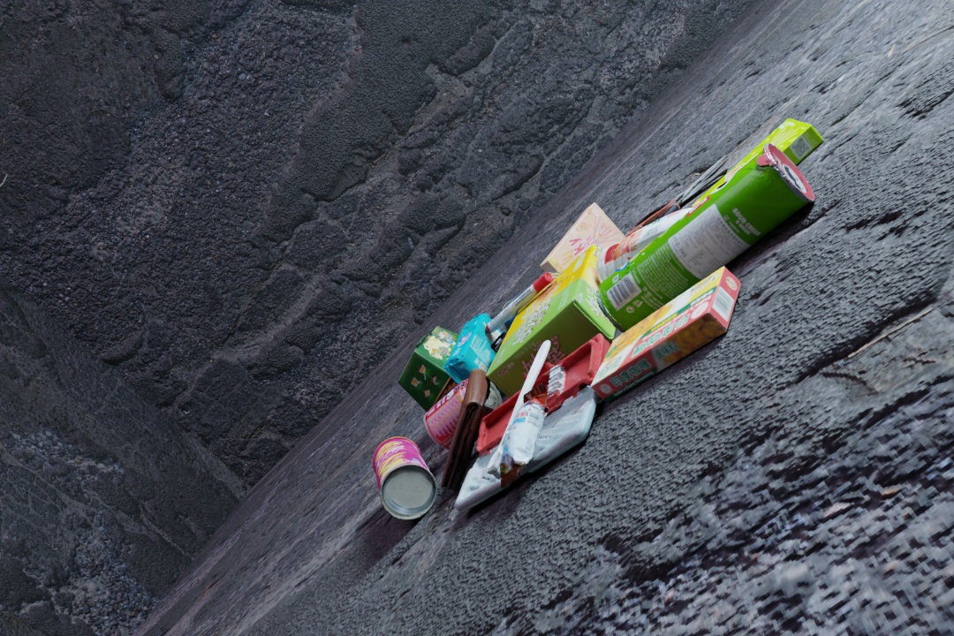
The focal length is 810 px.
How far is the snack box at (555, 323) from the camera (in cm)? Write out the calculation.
Edge pixels: (489, 380), (598, 281)
Physical span parallel to the image plane ≈ 19.0 cm
Span in the image = √((598 - 489)² + (380 - 281)²) = 147 px
Depth = focal length · physical span / span in the image = 810 · 19.0 / 147 = 104.7 cm
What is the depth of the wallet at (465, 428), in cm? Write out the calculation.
Edge pixels: (483, 370), (452, 489)
Physical span parallel to the image plane ≈ 14.7 cm
Span in the image = √((483 - 452)² + (489 - 370)²) = 123 px
Depth = focal length · physical span / span in the image = 810 · 14.7 / 123 = 96.8 cm
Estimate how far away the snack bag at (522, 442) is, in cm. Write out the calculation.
Edge pixels: (534, 399), (505, 486)
Physical span parallel to the image plane ≈ 9.0 cm
Span in the image = √((534 - 505)² + (486 - 399)²) = 92 px
Depth = focal length · physical span / span in the image = 810 · 9.0 / 92 = 79.2 cm
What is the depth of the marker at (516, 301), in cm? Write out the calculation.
Edge pixels: (487, 332), (550, 273)
Physical span parallel to the image plane ≈ 12.2 cm
Span in the image = √((550 - 487)² + (332 - 273)²) = 86 px
Depth = focal length · physical span / span in the image = 810 · 12.2 / 86 = 114.9 cm
